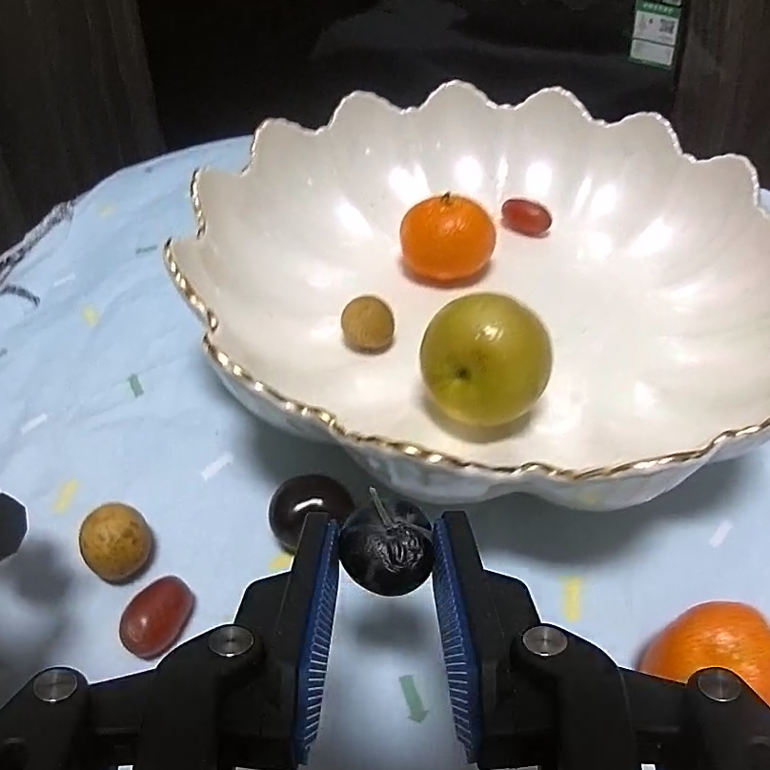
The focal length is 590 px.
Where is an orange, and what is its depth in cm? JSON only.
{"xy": [713, 652], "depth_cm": 12.4}
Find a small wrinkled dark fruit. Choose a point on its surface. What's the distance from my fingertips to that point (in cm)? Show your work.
Where the fingertips would meet: at (389, 532), depth ~ 12.9 cm
Small wrinkled dark fruit: at (388, 551), depth ~ 11.6 cm
Ahead = object depth - fingertip depth = 11.6 - 12.9 = -1.3 cm
Right of the fingertips ~ 0.0 cm
Down from the fingertips ~ 0.0 cm
Straight-line distance = sqrt(ahead**2 + right**2 + down**2) = sqrt((-1.3)**2 + 0.0**2 + 0.0**2) = 1.3 cm
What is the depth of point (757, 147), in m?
0.481
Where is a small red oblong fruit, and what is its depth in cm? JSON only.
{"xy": [155, 616], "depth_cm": 16.1}
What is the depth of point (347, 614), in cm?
17.4
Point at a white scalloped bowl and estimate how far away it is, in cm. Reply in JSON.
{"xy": [739, 247], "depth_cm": 24.7}
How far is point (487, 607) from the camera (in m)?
0.089
